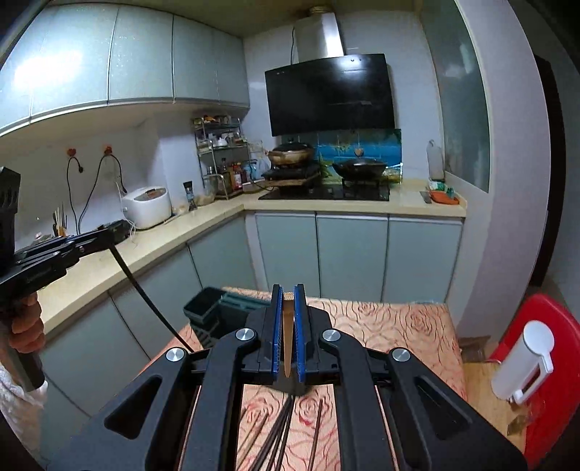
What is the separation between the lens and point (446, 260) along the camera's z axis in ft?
2.989

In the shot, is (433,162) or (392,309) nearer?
(392,309)

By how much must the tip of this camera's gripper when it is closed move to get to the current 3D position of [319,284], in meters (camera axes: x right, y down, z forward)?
(0.182, 0.241, 1.166)

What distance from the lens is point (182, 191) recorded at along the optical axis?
1.308 meters

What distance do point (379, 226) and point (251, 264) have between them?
0.830 metres

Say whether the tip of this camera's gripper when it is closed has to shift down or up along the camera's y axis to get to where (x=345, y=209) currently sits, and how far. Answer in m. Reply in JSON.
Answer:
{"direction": "up", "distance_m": 0.172}

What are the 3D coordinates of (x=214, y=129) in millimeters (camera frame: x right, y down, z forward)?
(-517, -752, 1369)

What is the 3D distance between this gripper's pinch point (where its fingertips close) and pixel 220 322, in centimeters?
28.1

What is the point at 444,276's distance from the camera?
0.943 metres

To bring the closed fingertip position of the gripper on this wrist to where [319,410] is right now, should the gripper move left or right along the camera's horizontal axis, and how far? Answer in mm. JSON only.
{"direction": "right", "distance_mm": 52}

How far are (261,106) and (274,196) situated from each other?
835 millimetres

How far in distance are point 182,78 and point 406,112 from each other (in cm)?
142.0

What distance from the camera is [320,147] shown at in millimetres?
1505

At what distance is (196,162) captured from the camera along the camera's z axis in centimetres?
139.9

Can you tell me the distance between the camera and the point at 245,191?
1.542 metres

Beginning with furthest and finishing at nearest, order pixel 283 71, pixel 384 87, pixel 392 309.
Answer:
pixel 283 71 → pixel 384 87 → pixel 392 309

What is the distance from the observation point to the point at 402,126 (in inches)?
47.41

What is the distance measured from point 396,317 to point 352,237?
25.78 inches

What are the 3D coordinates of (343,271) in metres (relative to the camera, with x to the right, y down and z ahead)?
(0.300, 0.187, 1.190)

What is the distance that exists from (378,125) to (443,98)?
49.8 centimetres

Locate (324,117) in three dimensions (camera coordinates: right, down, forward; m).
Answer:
(0.238, -0.787, 1.297)

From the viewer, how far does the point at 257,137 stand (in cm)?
166.1

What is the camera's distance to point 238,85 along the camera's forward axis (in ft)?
4.597

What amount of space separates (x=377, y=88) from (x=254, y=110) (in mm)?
970

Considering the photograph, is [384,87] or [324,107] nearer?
[384,87]

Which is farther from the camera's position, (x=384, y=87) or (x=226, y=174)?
(x=226, y=174)

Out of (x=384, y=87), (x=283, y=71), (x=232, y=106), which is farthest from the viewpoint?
(x=232, y=106)
